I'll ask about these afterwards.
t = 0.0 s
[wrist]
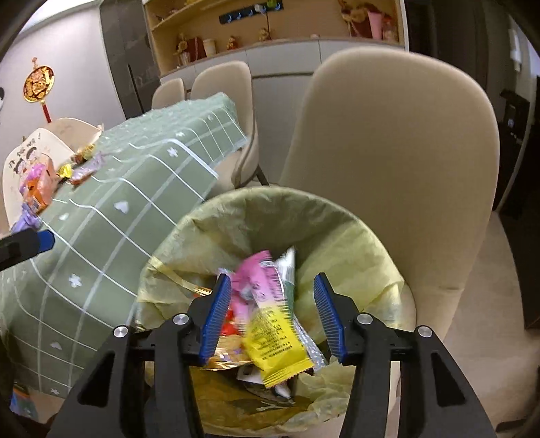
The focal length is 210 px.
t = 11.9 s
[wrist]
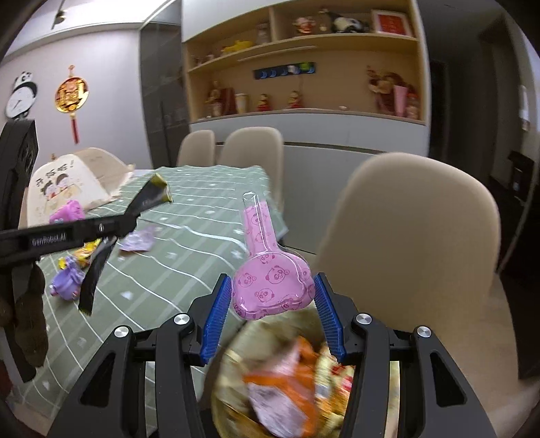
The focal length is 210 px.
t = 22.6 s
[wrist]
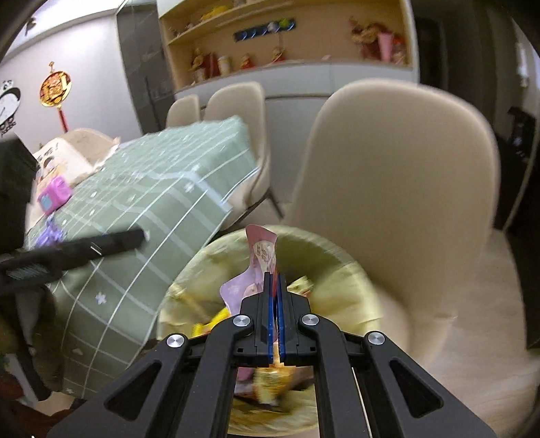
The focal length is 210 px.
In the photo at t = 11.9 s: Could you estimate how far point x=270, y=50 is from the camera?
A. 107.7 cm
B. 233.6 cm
A
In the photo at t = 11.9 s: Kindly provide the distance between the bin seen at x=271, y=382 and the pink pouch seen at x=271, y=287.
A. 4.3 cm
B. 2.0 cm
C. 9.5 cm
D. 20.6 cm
D
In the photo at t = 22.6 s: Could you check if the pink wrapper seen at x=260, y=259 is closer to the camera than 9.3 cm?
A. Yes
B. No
B
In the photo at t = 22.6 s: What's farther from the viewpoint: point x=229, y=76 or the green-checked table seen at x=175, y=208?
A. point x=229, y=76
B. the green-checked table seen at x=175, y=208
A
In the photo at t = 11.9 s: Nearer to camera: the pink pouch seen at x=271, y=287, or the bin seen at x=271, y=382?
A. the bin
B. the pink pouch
B
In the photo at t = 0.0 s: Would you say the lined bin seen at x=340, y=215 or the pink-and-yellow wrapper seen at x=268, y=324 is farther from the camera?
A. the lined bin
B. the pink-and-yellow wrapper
A
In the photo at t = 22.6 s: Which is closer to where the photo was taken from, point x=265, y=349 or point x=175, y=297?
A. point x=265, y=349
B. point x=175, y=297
A
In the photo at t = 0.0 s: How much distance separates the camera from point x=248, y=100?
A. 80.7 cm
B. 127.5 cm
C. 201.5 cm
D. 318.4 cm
A
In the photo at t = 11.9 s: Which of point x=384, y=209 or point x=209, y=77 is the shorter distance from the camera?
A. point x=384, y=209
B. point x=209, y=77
A
